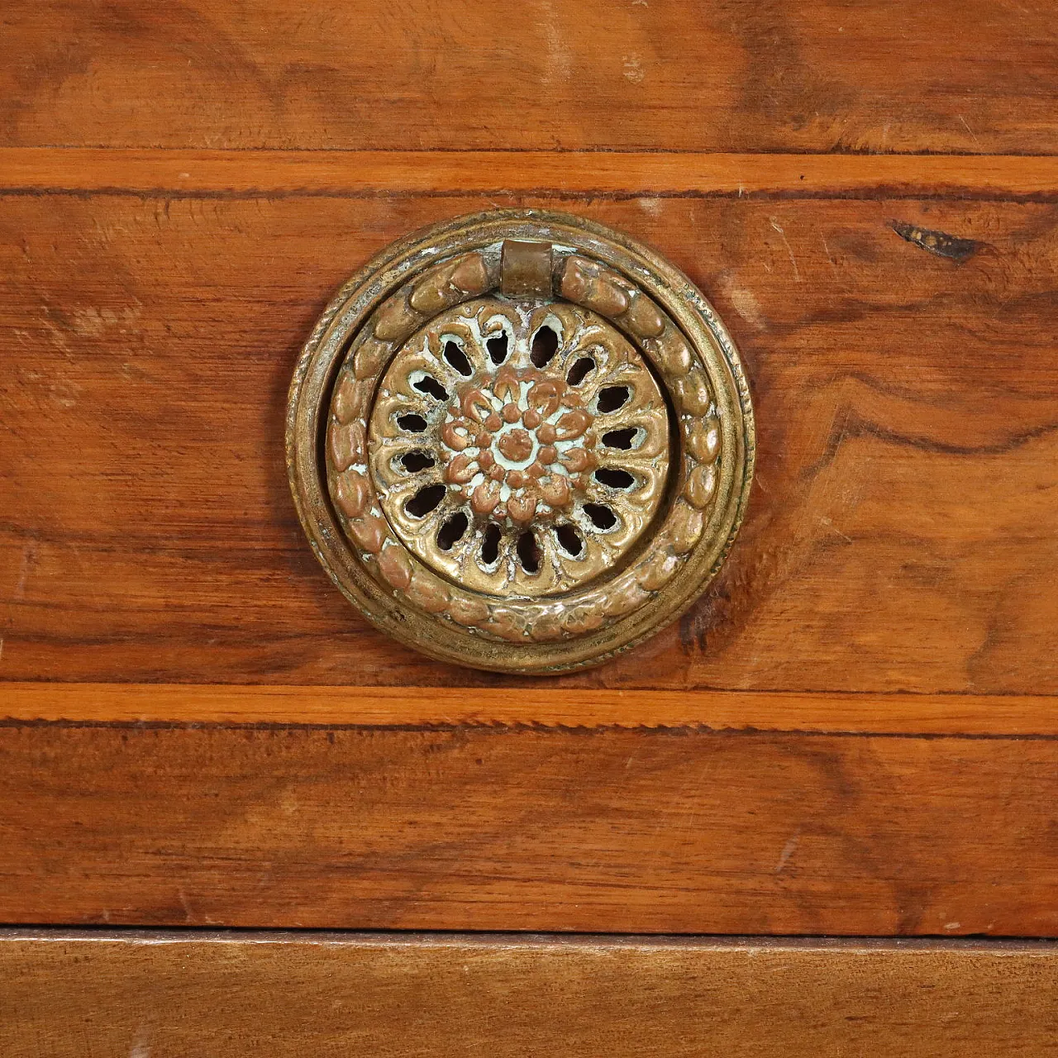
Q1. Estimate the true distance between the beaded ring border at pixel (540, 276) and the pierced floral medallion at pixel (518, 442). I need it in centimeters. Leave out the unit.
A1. 2

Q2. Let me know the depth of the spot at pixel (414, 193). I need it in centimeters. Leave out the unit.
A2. 23

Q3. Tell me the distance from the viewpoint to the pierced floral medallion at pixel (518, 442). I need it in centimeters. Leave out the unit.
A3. 23

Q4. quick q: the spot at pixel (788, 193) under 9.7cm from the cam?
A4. no

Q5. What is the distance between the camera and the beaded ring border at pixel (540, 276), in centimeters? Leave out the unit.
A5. 23

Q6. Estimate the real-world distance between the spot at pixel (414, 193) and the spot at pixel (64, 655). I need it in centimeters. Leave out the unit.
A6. 8

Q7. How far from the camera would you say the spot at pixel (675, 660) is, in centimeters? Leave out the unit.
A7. 24

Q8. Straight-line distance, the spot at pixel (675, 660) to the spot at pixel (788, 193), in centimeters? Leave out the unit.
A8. 7

